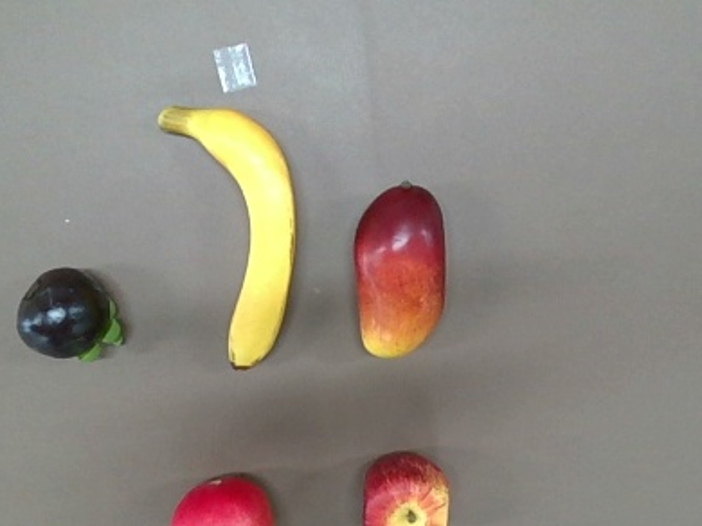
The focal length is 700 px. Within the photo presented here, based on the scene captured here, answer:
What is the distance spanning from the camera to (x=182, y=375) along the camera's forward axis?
0.52m

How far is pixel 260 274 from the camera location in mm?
485

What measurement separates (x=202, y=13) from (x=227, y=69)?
4.0 cm

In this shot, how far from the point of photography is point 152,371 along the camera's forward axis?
20.53 inches

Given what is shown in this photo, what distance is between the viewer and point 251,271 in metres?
0.49

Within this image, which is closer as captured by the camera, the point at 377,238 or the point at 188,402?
the point at 377,238

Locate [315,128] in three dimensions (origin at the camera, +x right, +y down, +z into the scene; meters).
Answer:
(-0.025, -0.095, 0.502)

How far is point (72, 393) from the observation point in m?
0.52

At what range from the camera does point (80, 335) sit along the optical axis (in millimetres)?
469

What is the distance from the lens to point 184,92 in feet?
1.62

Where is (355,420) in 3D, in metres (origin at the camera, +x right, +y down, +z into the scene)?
(0.003, 0.122, 0.536)

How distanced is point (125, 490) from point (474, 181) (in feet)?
1.17

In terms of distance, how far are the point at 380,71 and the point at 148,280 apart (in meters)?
0.23

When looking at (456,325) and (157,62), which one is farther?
(456,325)

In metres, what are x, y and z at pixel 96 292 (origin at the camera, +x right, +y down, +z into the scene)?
(-0.177, 0.021, 0.481)

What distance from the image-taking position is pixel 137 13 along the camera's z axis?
48.4cm

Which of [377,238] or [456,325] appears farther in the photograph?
[456,325]

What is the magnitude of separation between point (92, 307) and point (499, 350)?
0.30m

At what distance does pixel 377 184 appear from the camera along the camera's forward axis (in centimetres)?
51.0

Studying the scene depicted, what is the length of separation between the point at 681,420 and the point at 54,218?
1.649ft

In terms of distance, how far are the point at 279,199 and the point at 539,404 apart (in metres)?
0.26
